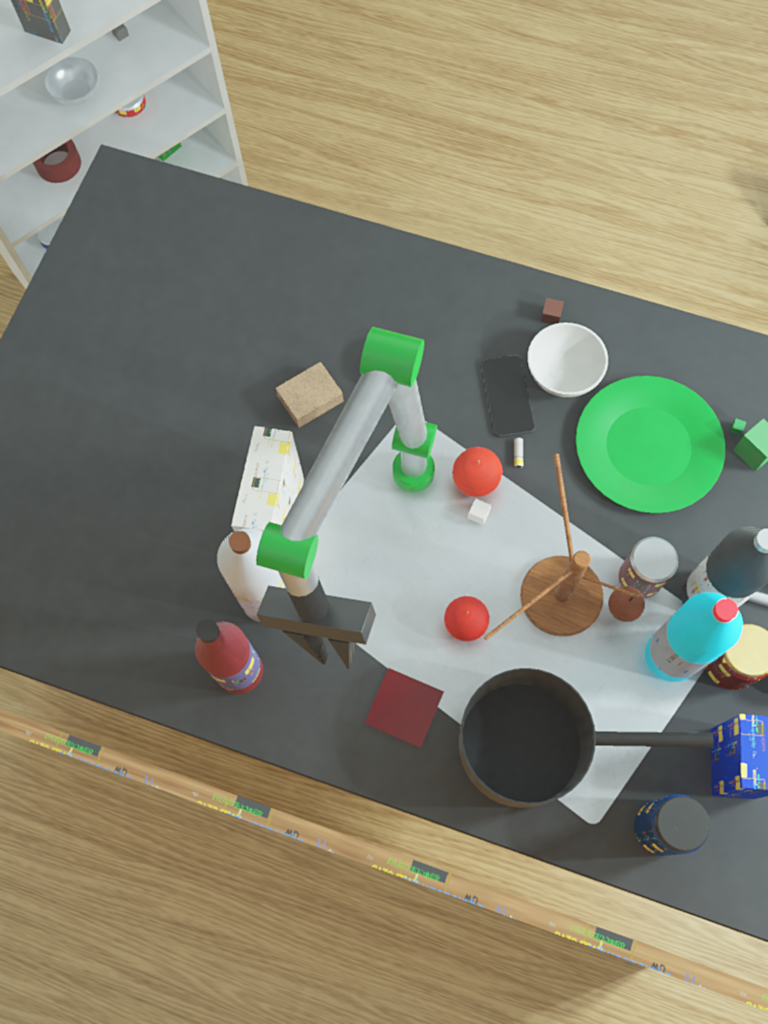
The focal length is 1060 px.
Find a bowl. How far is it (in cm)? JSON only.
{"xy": [567, 359], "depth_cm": 189.2}
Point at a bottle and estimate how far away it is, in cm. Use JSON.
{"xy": [694, 637], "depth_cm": 148.1}
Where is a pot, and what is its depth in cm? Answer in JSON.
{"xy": [540, 738], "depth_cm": 167.6}
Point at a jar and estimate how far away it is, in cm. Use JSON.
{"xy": [742, 660], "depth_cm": 160.2}
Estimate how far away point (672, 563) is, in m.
1.656
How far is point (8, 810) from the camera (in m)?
2.532
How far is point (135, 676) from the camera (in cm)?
172.5
